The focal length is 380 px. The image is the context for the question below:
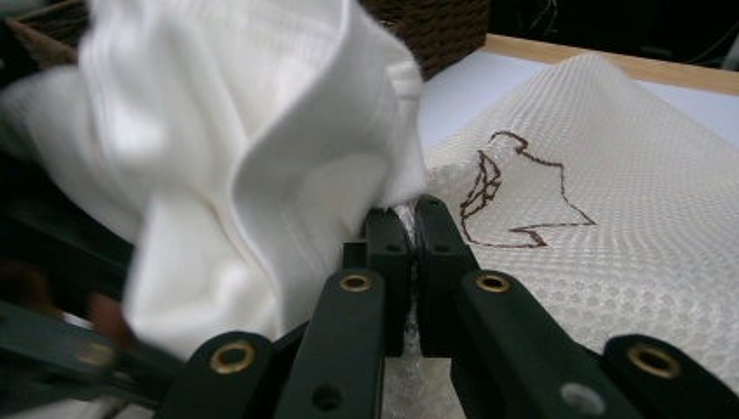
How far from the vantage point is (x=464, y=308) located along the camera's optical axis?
0.218 feet

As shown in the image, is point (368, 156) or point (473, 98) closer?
point (368, 156)

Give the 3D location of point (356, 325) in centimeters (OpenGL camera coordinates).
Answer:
(-0.2, -1.9, -6.1)

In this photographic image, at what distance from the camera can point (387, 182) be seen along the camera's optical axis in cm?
10.3

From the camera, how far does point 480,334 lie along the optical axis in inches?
2.36

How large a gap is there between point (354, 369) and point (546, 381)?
2.5 centimetres

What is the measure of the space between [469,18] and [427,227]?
0.38 metres

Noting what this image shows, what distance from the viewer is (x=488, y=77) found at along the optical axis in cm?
37.9

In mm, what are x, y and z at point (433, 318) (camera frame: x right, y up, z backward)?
(13, -23, -79)

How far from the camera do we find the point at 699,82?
1.065ft

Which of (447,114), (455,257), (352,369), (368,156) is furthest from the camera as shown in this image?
(447,114)

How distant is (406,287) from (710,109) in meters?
0.35

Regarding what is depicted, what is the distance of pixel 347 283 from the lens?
7.2 centimetres

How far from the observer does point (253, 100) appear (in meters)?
0.09

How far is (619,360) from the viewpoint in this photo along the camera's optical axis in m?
0.05

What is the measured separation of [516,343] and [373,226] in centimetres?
4.5

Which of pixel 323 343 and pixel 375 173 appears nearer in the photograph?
pixel 323 343
